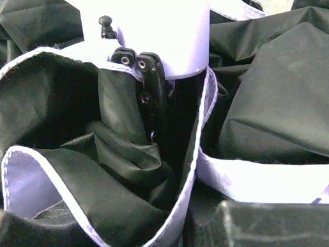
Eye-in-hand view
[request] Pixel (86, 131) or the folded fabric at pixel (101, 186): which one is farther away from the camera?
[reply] It would be pixel (86, 131).
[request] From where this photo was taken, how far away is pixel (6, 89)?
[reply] It's roughly 8.2 centimeters from the lens.
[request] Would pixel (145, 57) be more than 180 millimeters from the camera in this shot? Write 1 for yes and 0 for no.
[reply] 0
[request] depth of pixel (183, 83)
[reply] 10.4 centimeters from the camera.
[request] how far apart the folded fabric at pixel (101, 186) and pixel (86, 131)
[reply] It comes to 2.9 centimeters.
